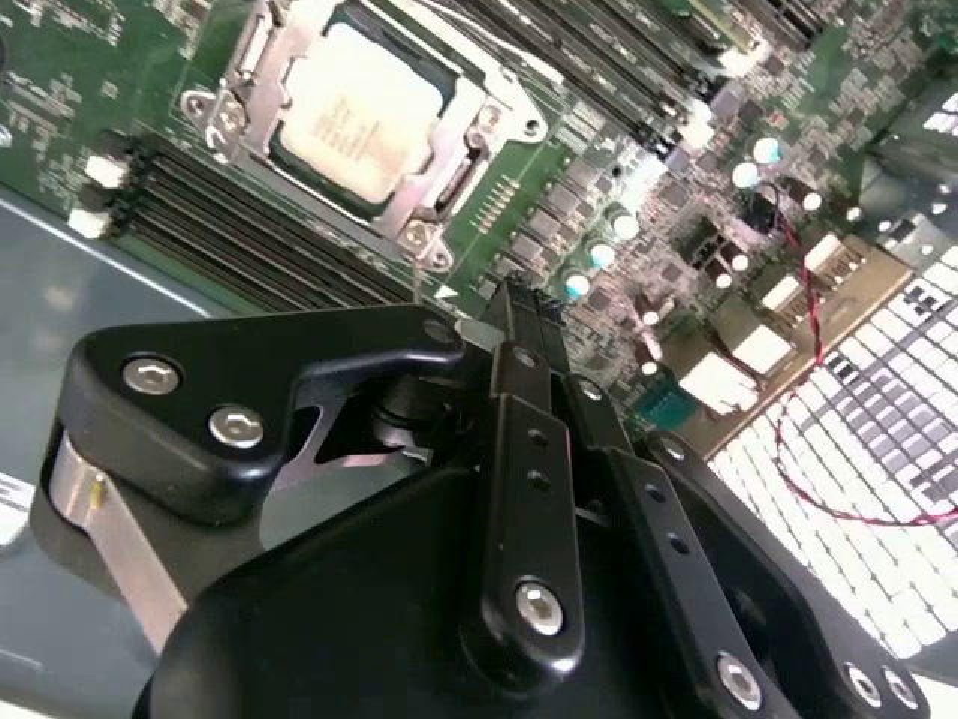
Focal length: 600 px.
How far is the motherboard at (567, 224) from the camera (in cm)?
19.1
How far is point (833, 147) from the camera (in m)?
0.194
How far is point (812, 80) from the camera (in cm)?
18.4
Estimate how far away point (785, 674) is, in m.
0.082
